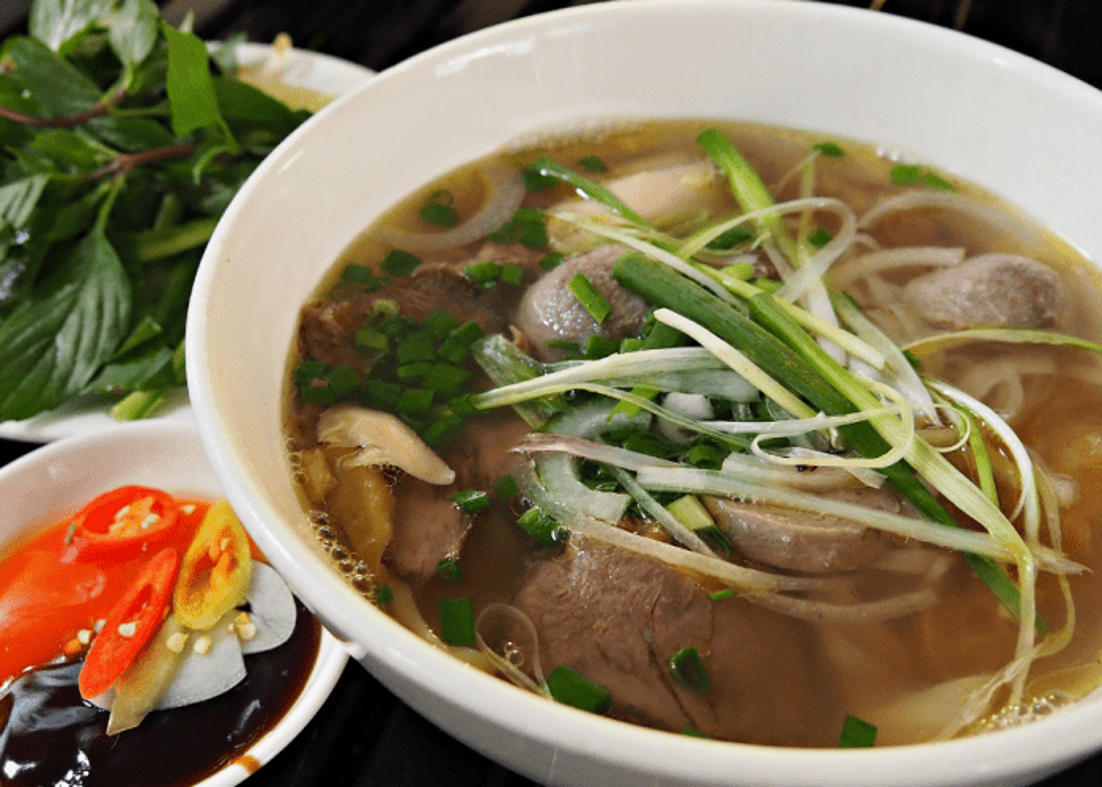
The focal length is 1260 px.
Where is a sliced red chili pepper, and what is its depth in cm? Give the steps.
Position in the image: (129, 624)
Edges: (85, 698), (175, 550)
Apparent size = √((175 − 85)² + (698 − 550)²) = 173 px
Real size ≈ 3.3 cm
Distance from the camera = focal length × real size / apparent size = 1260 × 3.3 / 173 = 24.0 cm
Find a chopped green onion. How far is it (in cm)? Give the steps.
Position in the image: (586, 188)
Edges: (537, 161), (646, 221)
Apparent size = √((646 − 537)² + (221 − 161)²) = 124 px
Real size ≈ 2.8 cm
Distance from the camera = focal length × real size / apparent size = 1260 × 2.8 / 124 = 28.5 cm
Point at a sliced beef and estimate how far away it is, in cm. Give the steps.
Position in the image: (661, 622)
Edges: (526, 584), (819, 710)
Apparent size = √((819 − 526)² + (710 − 584)²) = 319 px
Real size ≈ 5.4 cm
Distance from the camera = focal length × real size / apparent size = 1260 × 5.4 / 319 = 21.3 cm
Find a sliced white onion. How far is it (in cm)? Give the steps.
Position in the image: (476, 224)
Edges: (395, 247), (523, 186)
Apparent size = √((523 − 395)² + (247 − 186)²) = 142 px
Real size ≈ 3.1 cm
Distance from the camera = focal length × real size / apparent size = 1260 × 3.1 / 142 = 27.5 cm
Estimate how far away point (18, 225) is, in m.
0.31
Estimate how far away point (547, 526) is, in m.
0.23
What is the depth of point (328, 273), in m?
0.26
